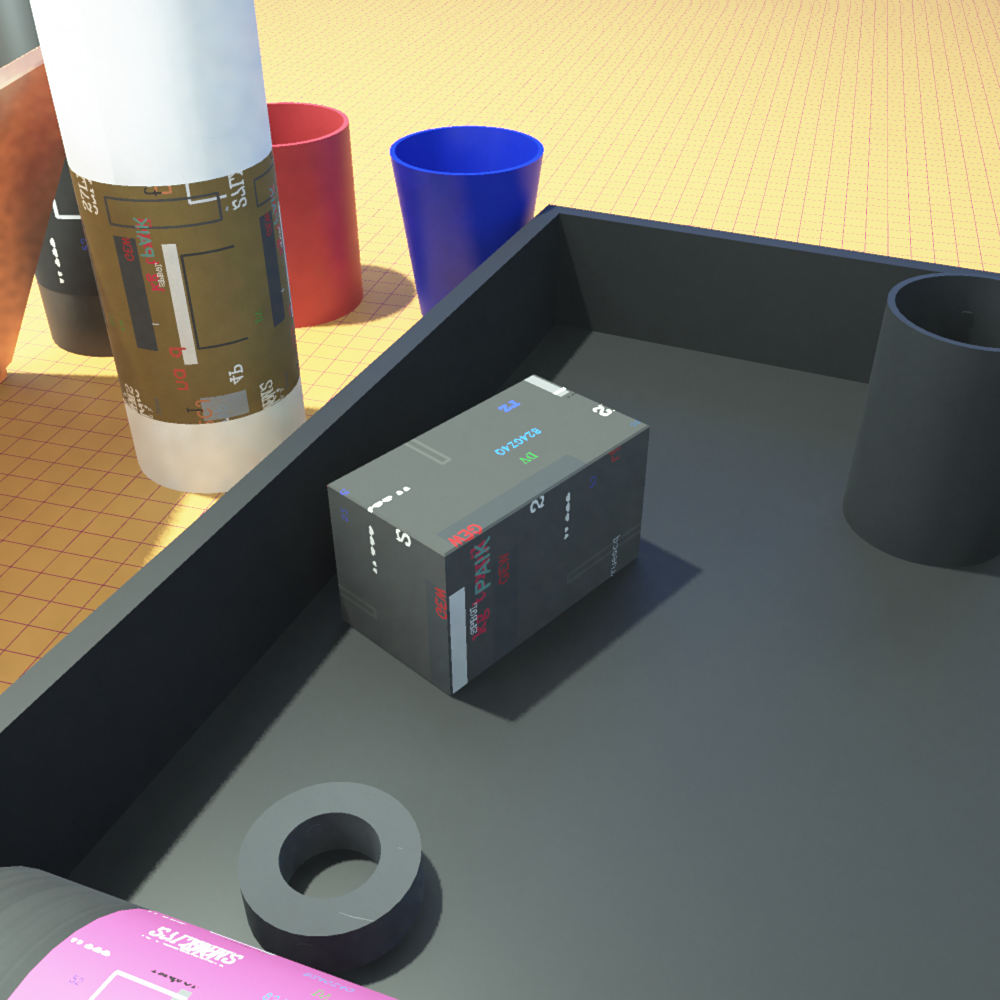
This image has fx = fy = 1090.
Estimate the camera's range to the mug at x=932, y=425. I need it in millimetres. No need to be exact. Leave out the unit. 452
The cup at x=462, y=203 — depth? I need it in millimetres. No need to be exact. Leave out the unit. 624
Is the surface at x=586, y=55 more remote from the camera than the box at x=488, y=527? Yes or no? Yes.
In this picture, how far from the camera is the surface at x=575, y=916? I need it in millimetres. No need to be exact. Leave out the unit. 346
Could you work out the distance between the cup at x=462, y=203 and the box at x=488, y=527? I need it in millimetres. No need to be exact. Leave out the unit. 290
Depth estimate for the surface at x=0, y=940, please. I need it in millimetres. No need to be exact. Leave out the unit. 246
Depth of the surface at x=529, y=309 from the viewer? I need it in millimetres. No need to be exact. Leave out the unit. 635
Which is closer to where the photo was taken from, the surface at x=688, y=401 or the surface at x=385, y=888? surface at x=385, y=888
